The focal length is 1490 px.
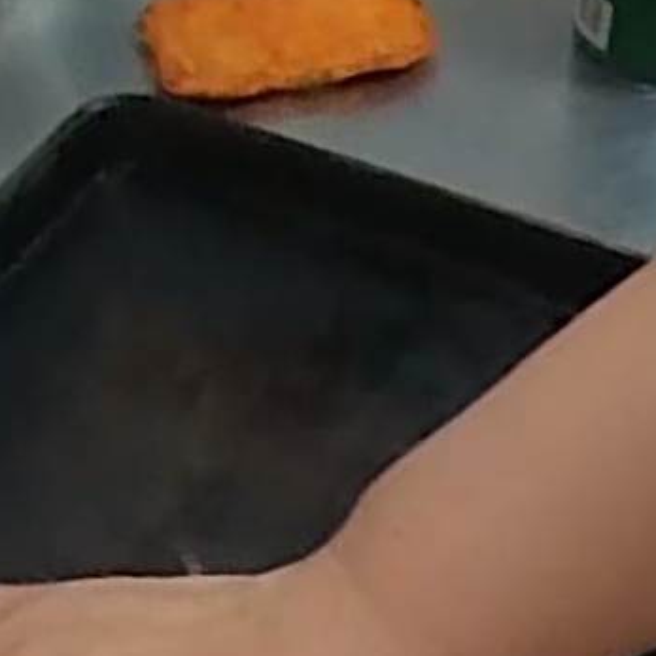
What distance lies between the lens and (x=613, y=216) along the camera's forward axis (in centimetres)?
57.3

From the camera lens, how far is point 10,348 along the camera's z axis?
1.687ft

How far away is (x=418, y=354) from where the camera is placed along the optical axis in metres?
0.526

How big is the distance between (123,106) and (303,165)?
0.244 ft

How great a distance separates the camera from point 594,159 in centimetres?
59.2

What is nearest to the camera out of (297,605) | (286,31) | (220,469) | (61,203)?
(297,605)

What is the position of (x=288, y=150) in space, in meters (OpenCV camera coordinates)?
(-0.015, -0.068, 0.567)

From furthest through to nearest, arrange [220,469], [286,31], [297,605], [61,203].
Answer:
1. [286,31]
2. [61,203]
3. [220,469]
4. [297,605]

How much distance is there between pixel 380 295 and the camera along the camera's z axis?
0.545 meters

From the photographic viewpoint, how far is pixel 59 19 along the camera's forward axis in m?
0.702

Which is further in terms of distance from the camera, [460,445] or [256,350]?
[256,350]

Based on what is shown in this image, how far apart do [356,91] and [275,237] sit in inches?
3.83

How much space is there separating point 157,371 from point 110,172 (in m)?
0.088

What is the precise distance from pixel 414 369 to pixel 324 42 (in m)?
0.176

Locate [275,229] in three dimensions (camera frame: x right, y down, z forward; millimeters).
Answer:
(-20, -37, 557)

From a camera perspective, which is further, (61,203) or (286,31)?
(286,31)

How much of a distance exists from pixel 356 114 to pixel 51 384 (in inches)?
7.15

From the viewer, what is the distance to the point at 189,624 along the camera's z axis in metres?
0.308

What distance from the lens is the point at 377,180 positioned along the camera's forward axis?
0.558 metres

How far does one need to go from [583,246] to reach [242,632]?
26.9cm

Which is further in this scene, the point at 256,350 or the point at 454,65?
the point at 454,65

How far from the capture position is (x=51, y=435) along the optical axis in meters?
0.498

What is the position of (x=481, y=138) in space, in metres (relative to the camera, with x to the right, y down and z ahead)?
(0.061, -0.076, 0.599)
